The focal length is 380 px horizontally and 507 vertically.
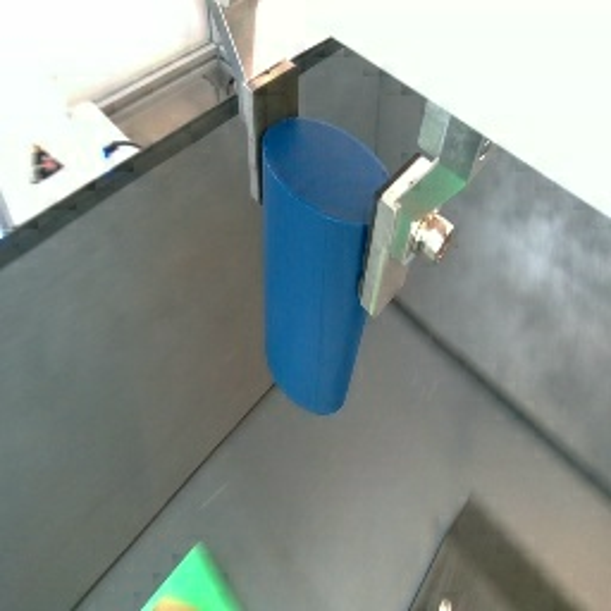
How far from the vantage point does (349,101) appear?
18.59 inches

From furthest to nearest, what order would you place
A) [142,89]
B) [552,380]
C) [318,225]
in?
[142,89], [552,380], [318,225]

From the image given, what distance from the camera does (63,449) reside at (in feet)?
1.017

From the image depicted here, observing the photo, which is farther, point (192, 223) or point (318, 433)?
point (318, 433)

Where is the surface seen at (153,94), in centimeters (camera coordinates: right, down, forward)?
(-28.5, -31.7, 73.3)

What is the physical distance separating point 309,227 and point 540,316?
382mm

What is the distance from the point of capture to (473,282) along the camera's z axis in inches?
17.26

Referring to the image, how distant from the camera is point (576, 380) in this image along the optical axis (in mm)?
390

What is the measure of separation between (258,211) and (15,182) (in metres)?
0.270

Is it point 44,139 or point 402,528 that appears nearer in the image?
point 402,528

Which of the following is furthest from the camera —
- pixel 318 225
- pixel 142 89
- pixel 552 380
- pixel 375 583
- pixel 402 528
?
pixel 142 89

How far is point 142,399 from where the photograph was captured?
13.59 inches

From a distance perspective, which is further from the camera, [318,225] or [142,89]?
[142,89]

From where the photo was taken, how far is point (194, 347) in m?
0.371

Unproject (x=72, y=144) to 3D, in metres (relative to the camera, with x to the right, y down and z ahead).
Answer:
(-0.269, -0.147, 0.442)

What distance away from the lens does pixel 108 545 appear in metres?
0.333

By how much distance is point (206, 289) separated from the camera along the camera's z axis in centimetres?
37.7

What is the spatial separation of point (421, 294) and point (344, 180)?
358 millimetres

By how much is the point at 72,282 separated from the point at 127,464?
131 millimetres

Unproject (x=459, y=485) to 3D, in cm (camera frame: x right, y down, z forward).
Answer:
(16.6, 13.7, 38.3)

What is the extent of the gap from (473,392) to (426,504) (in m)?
0.123

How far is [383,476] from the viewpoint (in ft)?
1.265

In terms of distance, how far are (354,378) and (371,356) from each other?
0.104 feet
